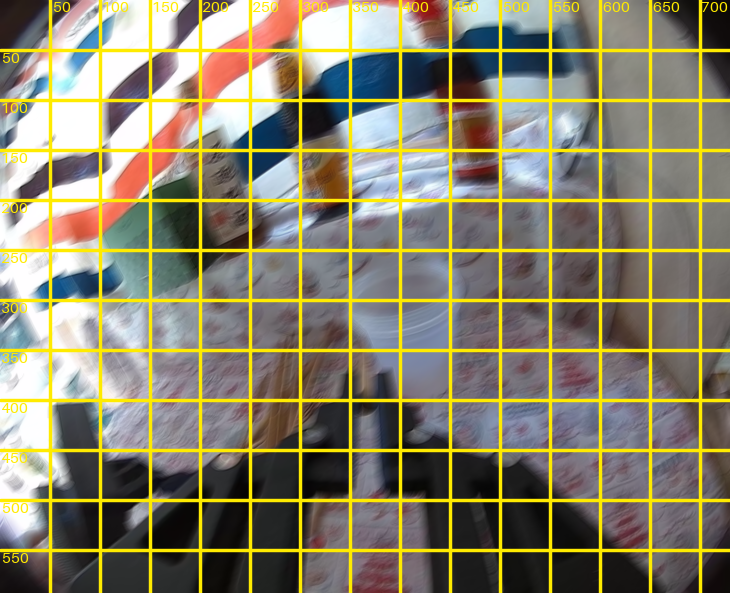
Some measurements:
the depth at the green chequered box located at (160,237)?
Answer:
0.279 metres.
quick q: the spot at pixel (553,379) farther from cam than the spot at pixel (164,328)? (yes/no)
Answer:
No.
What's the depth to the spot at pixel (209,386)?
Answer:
0.356 metres.
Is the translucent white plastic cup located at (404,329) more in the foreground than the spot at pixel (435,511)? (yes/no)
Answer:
No.
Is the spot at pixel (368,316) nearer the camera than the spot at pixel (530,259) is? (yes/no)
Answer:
Yes.
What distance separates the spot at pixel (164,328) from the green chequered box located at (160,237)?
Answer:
0.191 metres.
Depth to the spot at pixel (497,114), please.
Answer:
0.229 metres.
